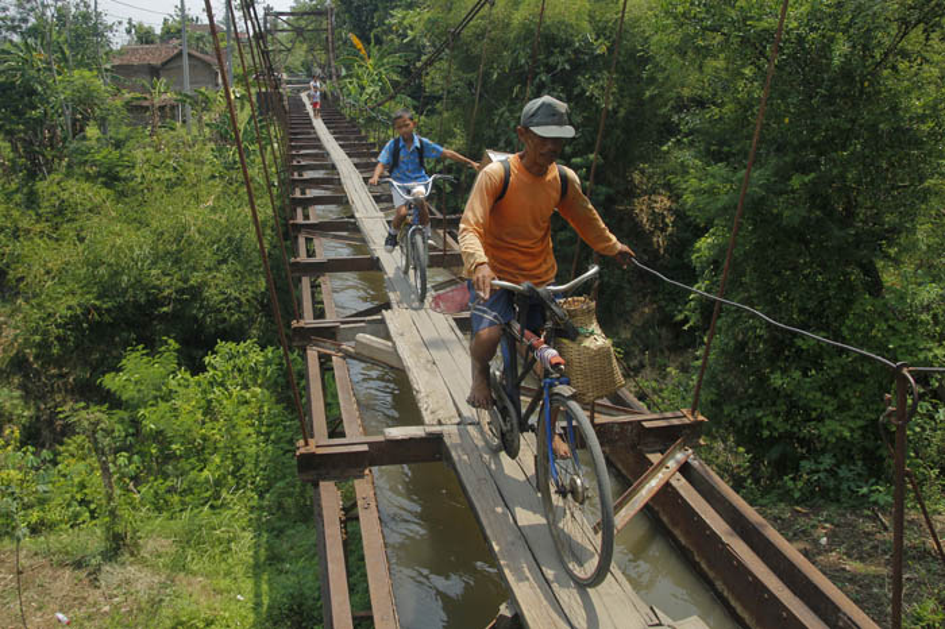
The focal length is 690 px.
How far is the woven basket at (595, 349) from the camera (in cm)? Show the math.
Opposite edges: (569, 297), (603, 398)
Real span ≈ 40.1 cm
Apparent span = sqrt((603 - 569)^2 + (398 - 297)^2) = 107 px
Depth = focal length * real span / apparent span = 690 * 40.1 / 107 = 258.6 cm
